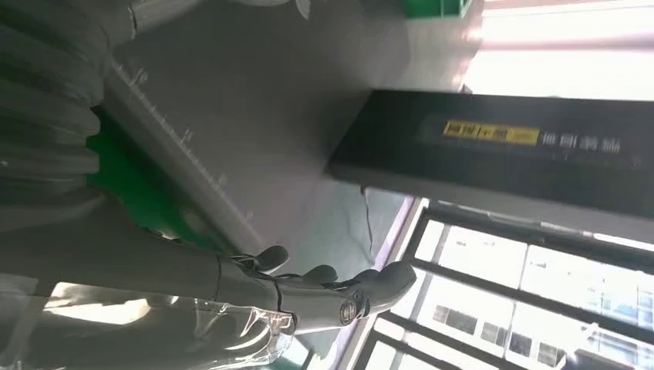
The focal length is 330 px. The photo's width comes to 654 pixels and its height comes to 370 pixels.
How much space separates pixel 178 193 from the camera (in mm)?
225

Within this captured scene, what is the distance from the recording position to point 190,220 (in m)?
0.248

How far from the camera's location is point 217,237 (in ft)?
0.843

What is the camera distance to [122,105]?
6.95 inches

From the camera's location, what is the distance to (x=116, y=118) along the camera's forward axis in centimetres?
18.0

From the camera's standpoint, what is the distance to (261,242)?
290 millimetres
